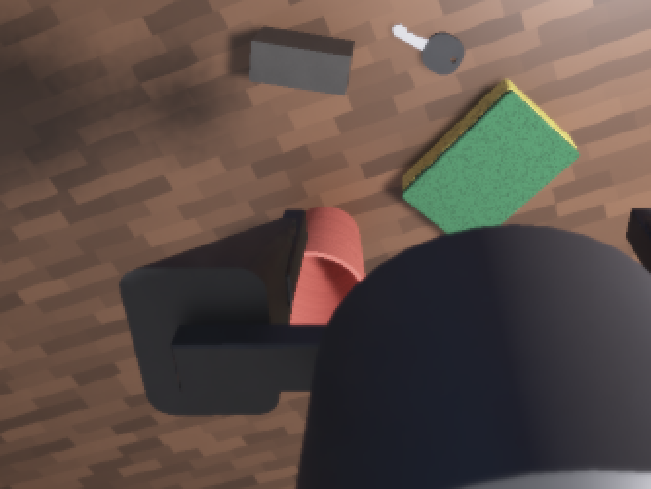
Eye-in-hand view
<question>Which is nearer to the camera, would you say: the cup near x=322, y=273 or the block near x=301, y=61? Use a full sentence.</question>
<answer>For the cup near x=322, y=273 versus the block near x=301, y=61, closer to the camera is the block.</answer>
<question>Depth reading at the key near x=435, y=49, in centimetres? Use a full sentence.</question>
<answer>In camera coordinates, the key near x=435, y=49 has a depth of 38.8 centimetres.</answer>
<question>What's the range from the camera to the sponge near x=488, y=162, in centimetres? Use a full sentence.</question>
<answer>The z-distance from the camera to the sponge near x=488, y=162 is 40.3 centimetres.</answer>
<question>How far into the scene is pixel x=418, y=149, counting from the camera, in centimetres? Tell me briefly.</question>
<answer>Looking through the camera, pixel x=418, y=149 is about 43.4 centimetres away.</answer>
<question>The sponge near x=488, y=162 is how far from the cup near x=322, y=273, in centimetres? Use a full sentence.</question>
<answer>The 3D distance between the cup near x=322, y=273 and the sponge near x=488, y=162 comes to 15.6 centimetres.</answer>
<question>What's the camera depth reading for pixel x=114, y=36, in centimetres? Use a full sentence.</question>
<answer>The estimated depth of pixel x=114, y=36 from the camera is 41.3 centimetres.</answer>
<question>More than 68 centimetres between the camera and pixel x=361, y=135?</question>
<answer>No.</answer>
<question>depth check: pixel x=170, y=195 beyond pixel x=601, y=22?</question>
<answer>Yes.</answer>
